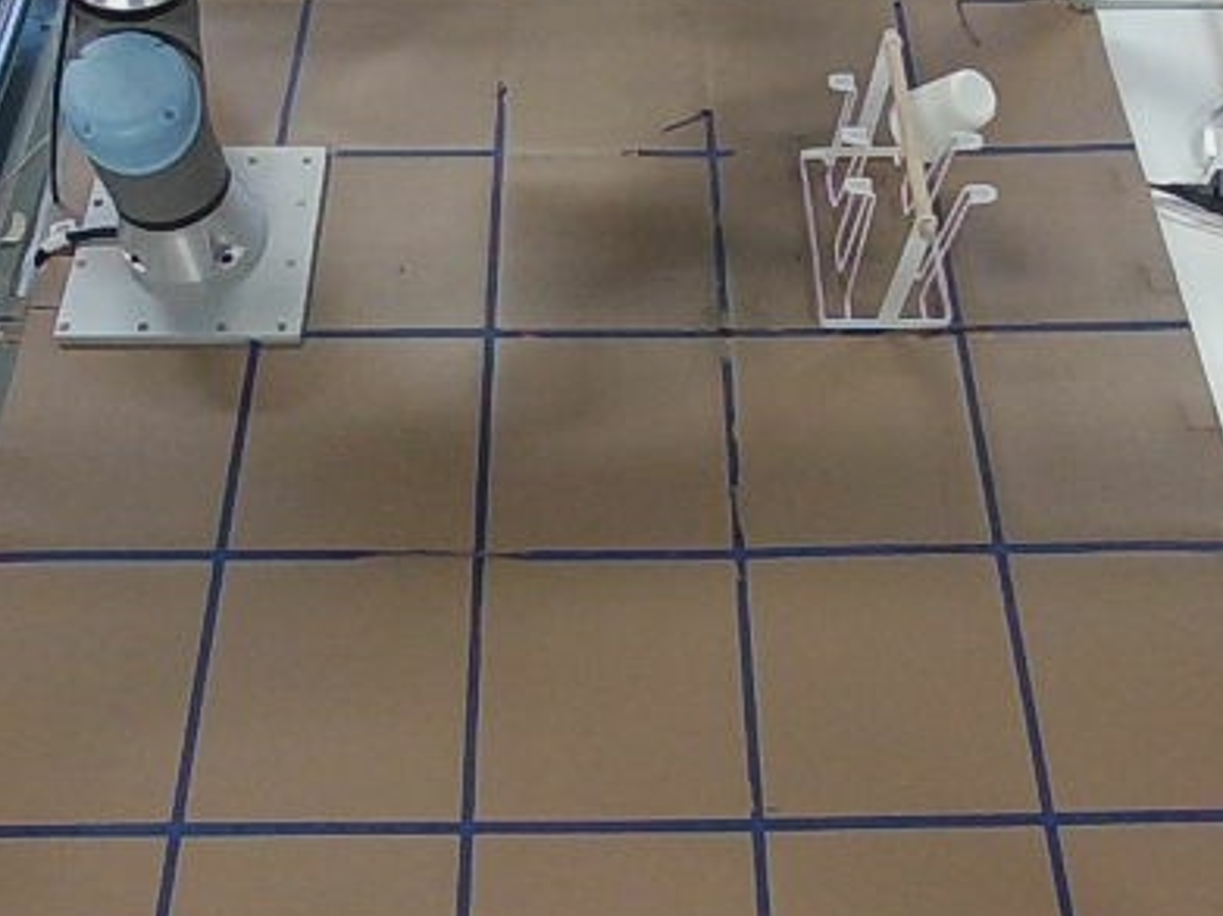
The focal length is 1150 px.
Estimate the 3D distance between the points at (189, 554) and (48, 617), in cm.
13.0
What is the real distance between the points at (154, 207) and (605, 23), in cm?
58.9
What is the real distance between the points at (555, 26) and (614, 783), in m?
0.884
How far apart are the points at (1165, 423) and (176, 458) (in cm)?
95.8
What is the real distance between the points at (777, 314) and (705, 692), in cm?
40.0
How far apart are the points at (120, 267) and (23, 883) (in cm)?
59.1
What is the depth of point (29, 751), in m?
0.978
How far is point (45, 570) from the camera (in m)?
1.057
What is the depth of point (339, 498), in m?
1.090
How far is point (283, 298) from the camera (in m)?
1.189
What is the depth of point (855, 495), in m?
1.087
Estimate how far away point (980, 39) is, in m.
1.380
